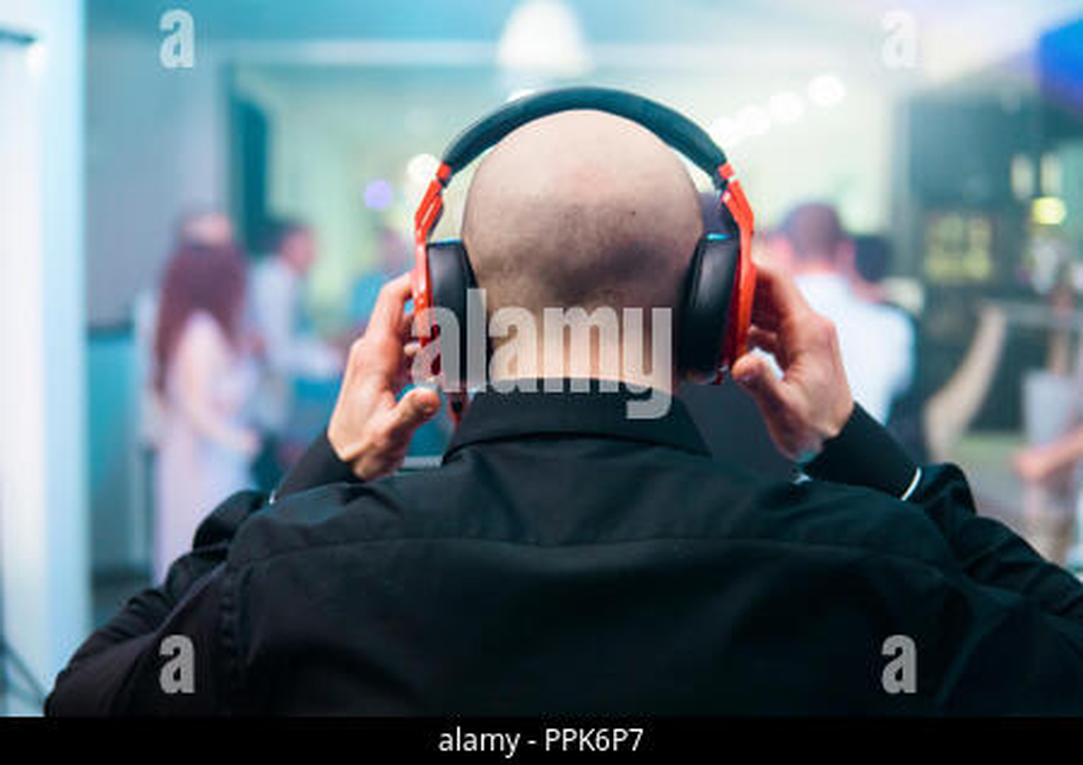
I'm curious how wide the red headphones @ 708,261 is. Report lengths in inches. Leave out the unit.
8.5
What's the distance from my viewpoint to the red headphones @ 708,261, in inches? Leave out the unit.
38.6
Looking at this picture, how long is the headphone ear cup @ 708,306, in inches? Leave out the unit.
3.7
